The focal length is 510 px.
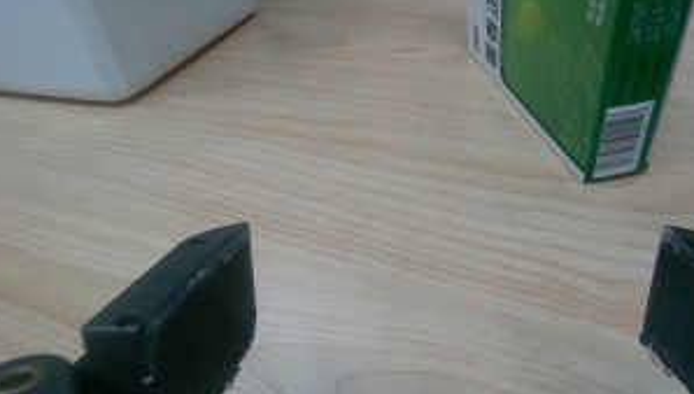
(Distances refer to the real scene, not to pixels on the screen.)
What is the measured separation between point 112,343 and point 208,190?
159 millimetres

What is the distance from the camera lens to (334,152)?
0.232 meters

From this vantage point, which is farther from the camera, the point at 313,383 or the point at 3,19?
the point at 3,19

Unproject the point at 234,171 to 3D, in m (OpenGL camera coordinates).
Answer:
(-0.049, 0.011, -0.230)

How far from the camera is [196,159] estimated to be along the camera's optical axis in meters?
0.240

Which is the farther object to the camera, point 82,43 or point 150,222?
point 82,43

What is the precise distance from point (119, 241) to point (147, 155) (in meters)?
0.061

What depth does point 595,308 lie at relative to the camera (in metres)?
0.147

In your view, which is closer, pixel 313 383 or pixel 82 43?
pixel 313 383

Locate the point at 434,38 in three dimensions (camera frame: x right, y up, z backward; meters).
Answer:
(0.057, 0.101, -0.327)

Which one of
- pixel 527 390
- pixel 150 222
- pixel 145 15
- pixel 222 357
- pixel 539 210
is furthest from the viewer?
pixel 145 15

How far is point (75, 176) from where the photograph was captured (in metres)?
0.240

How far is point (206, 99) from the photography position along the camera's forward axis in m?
0.288

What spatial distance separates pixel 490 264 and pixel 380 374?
5.5cm

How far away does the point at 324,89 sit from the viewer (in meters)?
0.284

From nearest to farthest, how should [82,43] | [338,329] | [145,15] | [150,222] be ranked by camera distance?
1. [338,329]
2. [150,222]
3. [82,43]
4. [145,15]

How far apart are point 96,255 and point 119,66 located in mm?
126

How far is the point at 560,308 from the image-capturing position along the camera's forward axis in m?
0.149

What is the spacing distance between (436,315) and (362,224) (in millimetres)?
51

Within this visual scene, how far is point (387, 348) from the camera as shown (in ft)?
0.479

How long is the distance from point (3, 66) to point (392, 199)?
0.782ft

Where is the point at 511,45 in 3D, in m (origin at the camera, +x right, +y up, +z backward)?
(0.079, 0.072, -0.239)

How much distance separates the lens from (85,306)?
0.175m
